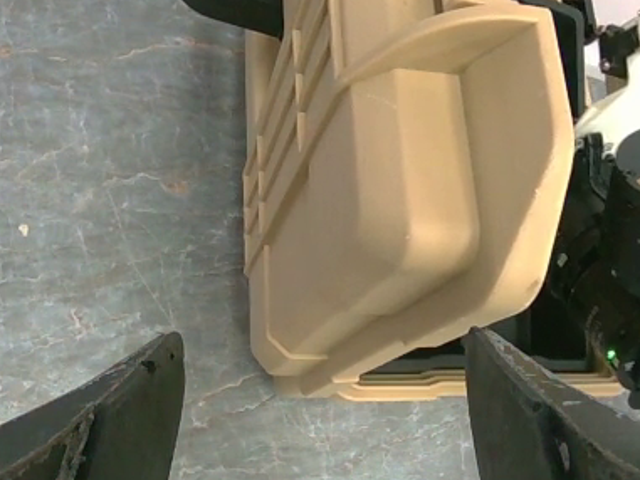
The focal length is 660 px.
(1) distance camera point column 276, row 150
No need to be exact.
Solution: 11 inches
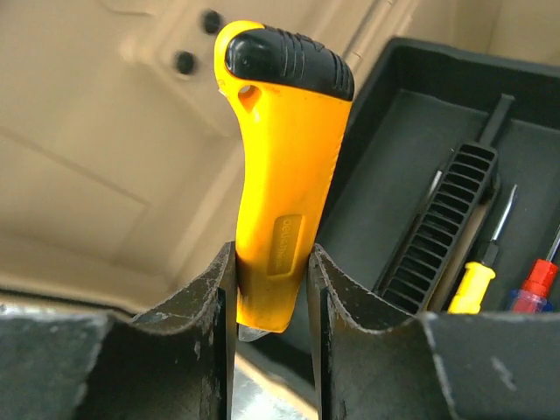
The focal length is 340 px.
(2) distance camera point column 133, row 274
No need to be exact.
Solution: 9 inches
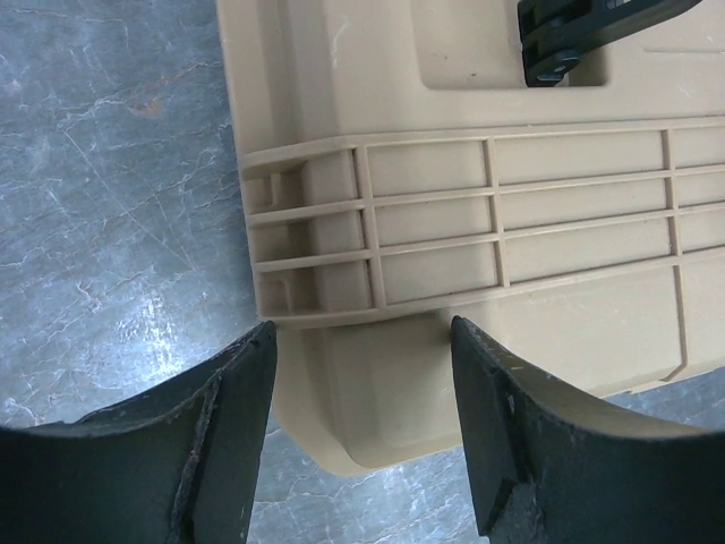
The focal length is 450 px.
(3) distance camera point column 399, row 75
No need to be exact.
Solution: 6 inches
